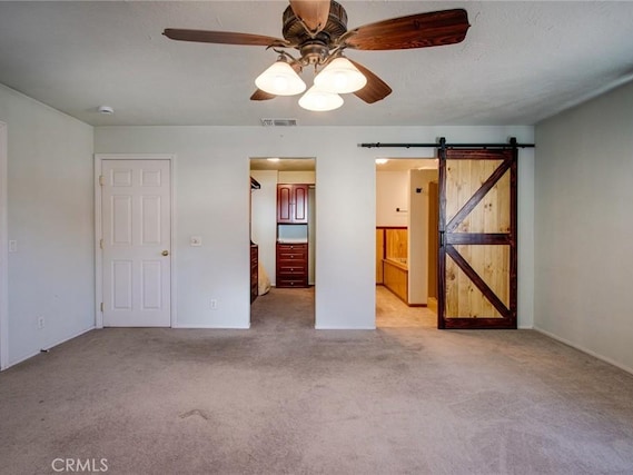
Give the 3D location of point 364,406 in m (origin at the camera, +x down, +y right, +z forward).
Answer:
(1.17, 0.33, 2.31)

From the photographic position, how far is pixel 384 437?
1.97 meters

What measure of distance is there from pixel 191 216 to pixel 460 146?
340cm

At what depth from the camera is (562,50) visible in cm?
235

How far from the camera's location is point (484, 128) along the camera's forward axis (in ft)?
13.5

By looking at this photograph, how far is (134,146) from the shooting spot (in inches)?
161

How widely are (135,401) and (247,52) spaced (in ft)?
8.53

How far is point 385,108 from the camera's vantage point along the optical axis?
346 centimetres

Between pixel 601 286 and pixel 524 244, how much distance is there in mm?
1058

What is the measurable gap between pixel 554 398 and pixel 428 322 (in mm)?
2039

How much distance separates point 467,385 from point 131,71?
11.9 feet

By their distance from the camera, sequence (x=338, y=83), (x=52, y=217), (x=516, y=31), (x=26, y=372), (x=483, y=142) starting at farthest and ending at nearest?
(x=483, y=142) → (x=52, y=217) → (x=26, y=372) → (x=516, y=31) → (x=338, y=83)

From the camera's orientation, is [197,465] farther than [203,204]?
No

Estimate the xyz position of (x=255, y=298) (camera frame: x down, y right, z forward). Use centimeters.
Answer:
(107, -107, 580)

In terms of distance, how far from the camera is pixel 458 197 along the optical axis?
4130 millimetres

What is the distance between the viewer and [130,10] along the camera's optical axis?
6.23 ft

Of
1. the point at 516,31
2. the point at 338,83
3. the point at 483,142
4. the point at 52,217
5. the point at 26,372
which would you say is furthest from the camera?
the point at 483,142

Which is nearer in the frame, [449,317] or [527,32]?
[527,32]

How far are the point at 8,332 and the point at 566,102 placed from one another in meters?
5.66

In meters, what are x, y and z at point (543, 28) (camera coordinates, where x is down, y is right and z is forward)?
(-1.29, 1.40, 2.09)

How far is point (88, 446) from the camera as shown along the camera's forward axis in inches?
73.0

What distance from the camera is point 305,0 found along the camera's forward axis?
1220mm
